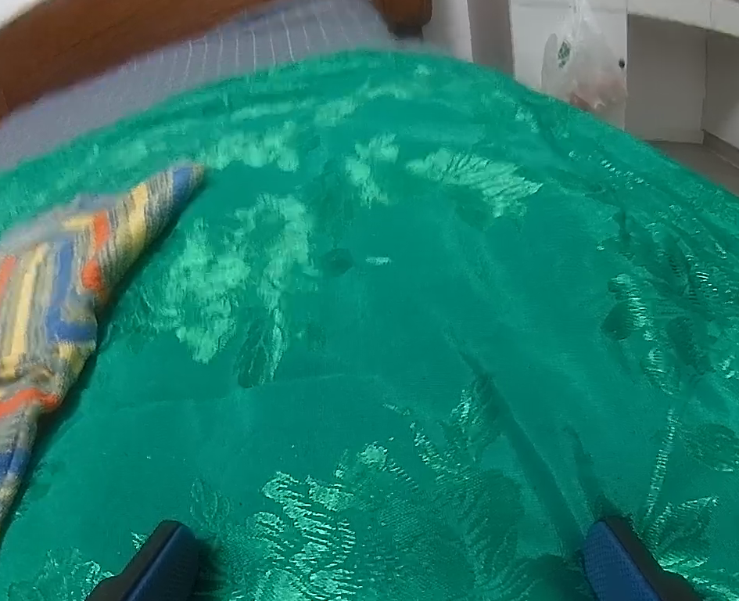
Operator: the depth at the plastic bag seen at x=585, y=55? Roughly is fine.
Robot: Maybe 122 cm.
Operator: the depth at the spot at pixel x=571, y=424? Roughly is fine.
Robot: Maybe 11 cm.
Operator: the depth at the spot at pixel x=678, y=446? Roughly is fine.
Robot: Maybe 10 cm.
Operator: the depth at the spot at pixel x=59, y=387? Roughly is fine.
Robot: Maybe 15 cm.
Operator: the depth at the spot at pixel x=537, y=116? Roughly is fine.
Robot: Maybe 29 cm.
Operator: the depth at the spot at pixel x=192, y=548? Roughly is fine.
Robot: Maybe 9 cm.
